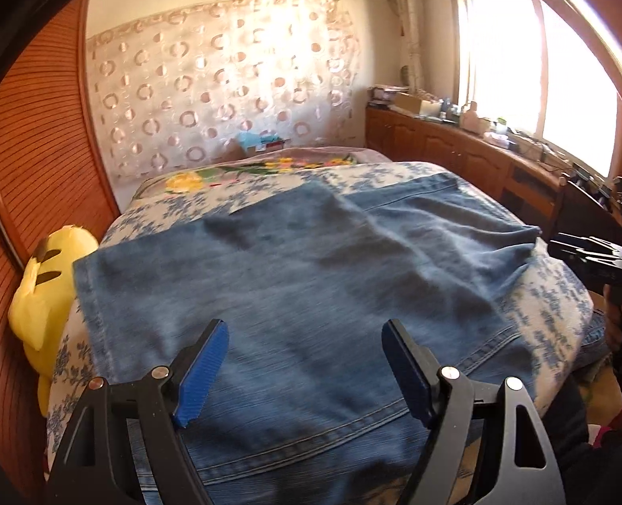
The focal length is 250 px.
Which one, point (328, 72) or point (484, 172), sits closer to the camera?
point (484, 172)

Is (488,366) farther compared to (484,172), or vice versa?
(484,172)

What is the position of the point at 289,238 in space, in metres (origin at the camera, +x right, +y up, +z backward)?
(-0.019, 0.012, -0.219)

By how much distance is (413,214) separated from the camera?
30.0 cm

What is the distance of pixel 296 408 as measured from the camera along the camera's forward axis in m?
0.109

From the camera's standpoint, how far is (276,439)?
0.304 ft

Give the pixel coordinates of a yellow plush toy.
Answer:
[44, 296]

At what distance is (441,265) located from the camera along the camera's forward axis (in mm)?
225

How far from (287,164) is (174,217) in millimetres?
1036

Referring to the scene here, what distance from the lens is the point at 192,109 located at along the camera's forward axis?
1.571 metres

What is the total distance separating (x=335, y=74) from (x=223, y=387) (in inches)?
92.09

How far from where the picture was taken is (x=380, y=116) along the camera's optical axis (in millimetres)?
1904

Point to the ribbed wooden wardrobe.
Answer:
[36,162]

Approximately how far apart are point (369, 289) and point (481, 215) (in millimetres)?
266

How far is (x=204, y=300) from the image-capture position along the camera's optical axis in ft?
0.531

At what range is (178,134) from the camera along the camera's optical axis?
1.646 m

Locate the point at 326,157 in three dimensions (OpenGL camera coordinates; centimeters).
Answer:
(9.3, 56.0, -136.7)

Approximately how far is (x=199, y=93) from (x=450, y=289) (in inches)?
83.49

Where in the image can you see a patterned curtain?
(231, 89)
